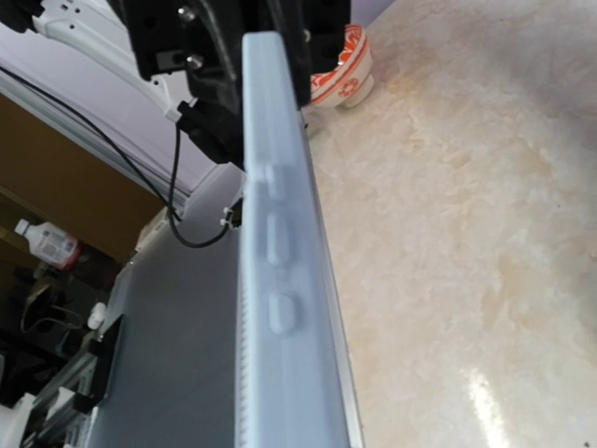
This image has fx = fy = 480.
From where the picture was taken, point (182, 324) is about twenty-three inches away.
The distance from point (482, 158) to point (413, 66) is eight inches.
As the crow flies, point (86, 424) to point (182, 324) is ten inches.
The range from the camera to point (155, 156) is thirty-two inches.
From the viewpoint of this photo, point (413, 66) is nineteen inches away.
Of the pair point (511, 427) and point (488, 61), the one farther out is point (488, 61).
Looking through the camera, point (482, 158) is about thirteen inches away.
